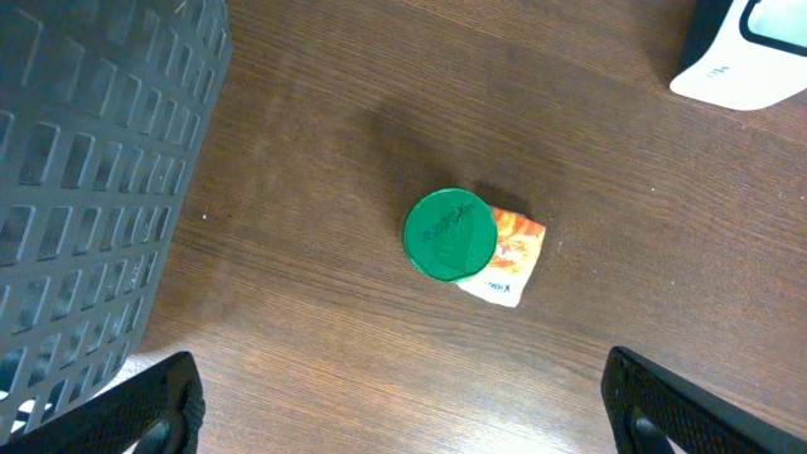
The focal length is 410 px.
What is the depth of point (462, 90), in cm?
36.7
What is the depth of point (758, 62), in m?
0.314
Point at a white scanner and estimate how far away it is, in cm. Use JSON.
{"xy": [744, 62], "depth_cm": 31.7}
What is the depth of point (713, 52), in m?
0.317
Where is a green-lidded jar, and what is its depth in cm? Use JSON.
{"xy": [449, 227], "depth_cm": 28.6}
